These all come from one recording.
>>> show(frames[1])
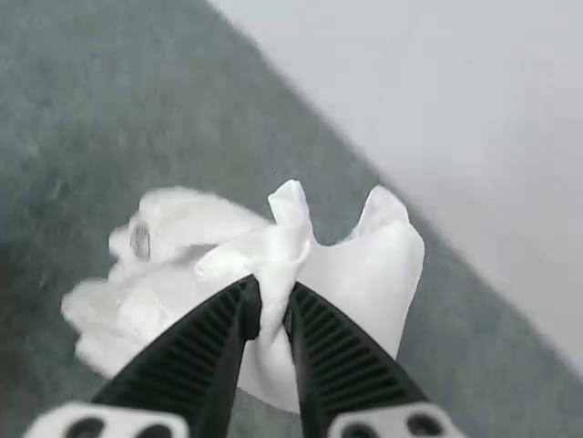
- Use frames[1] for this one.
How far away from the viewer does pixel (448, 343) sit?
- around 39.1 cm
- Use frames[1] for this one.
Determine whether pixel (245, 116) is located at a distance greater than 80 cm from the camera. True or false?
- false
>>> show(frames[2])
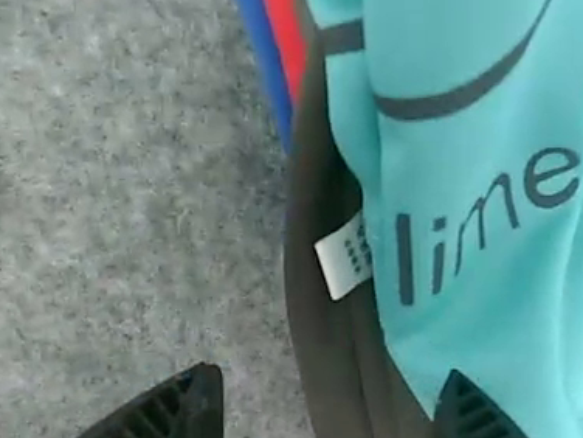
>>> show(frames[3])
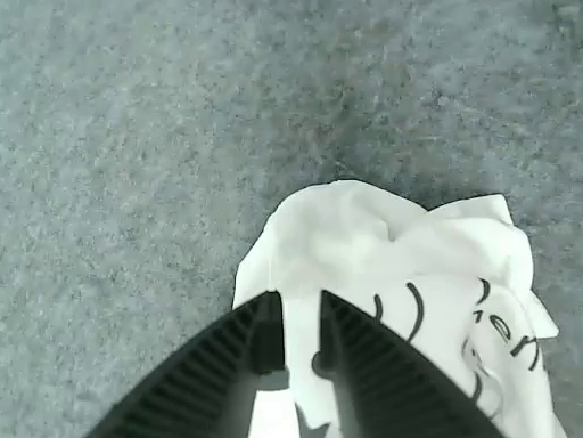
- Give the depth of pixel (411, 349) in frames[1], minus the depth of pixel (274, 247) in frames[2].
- 17.8 cm
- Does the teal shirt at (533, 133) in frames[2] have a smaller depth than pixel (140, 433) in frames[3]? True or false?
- false
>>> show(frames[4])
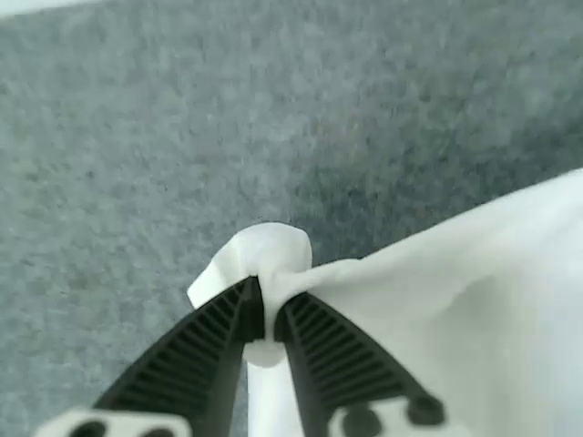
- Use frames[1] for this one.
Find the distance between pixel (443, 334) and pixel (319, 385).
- around 33.8 cm
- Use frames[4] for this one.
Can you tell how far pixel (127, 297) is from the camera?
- around 22.7 cm
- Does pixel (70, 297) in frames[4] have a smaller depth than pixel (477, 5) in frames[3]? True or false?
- true
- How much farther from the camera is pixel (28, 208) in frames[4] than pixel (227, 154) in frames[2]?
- 5.5 cm
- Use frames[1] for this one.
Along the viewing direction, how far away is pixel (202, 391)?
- around 8.5 cm
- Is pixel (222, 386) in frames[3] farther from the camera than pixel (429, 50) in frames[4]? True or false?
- false
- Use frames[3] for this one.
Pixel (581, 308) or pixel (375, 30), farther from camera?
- pixel (375, 30)
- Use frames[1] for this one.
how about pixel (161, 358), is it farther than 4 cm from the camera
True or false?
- true
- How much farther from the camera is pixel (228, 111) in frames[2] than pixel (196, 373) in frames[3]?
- 9.0 cm
